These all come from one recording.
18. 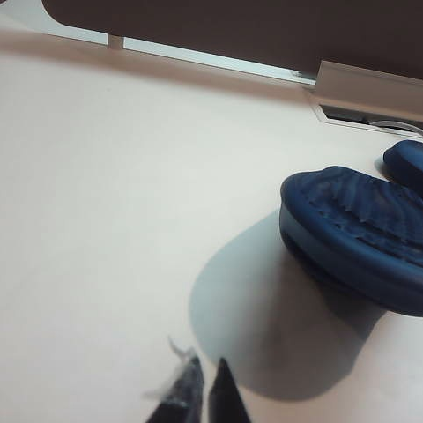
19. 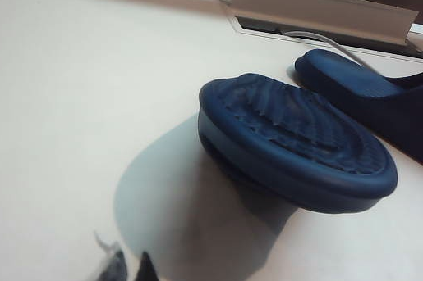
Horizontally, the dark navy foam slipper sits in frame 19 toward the right.
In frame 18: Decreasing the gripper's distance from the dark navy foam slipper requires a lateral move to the right.
